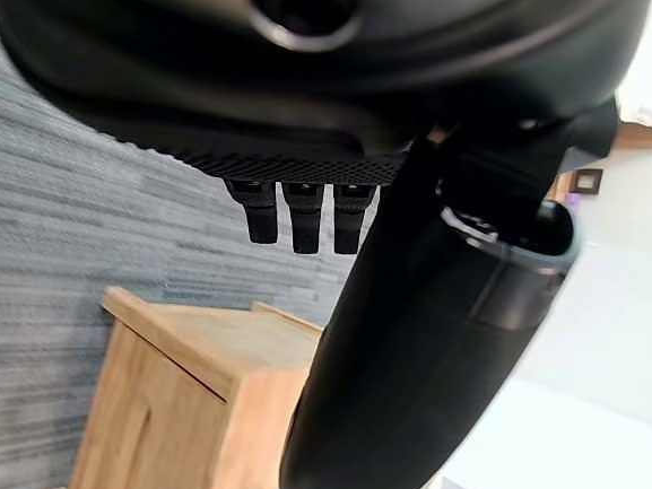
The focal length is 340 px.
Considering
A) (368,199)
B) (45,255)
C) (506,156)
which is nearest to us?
(506,156)

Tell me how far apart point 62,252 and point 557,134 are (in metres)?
0.69

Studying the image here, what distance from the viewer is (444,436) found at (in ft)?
0.22

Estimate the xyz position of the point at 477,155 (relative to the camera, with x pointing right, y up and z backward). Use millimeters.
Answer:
(27, 16, -60)

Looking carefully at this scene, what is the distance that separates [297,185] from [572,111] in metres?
0.10

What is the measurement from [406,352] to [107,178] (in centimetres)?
67.2

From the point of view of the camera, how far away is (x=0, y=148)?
494mm

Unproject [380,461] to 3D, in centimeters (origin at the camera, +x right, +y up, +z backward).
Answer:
(1.1, -4.5, -7.0)

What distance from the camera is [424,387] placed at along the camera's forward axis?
6.2cm

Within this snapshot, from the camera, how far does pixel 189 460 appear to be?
0.43 m

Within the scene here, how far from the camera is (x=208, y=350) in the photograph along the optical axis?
434mm

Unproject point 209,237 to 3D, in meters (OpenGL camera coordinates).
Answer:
(-0.253, 0.015, -0.755)

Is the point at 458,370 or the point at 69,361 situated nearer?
the point at 458,370

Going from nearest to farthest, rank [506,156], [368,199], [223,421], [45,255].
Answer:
[506,156] → [368,199] → [223,421] → [45,255]

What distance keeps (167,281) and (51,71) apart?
28.34 inches

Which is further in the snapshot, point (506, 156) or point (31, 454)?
point (31, 454)

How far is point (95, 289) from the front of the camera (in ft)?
2.02

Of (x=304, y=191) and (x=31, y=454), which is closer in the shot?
(x=304, y=191)

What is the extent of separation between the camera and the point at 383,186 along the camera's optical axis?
0.382 feet

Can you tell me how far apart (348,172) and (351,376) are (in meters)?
0.05

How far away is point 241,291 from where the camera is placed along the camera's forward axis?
84.3 cm

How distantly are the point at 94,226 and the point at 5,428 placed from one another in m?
0.35

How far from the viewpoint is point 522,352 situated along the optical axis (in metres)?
0.06
